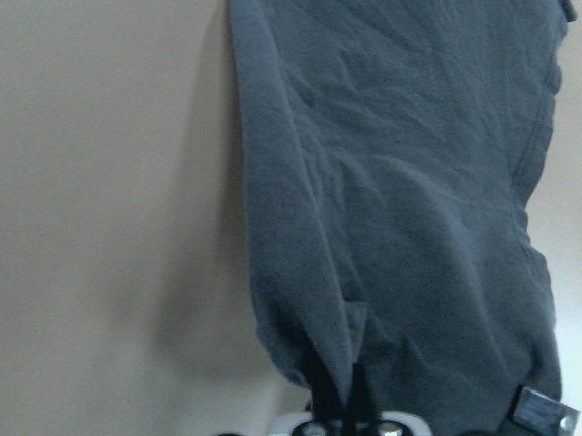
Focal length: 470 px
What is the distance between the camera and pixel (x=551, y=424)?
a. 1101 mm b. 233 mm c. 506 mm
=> b.
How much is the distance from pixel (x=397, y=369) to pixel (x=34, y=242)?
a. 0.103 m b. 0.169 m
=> b.
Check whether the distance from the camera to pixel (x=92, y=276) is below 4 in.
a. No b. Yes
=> a.
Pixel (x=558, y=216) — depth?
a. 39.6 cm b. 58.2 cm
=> a.
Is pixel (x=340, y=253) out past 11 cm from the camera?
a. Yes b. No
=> a.
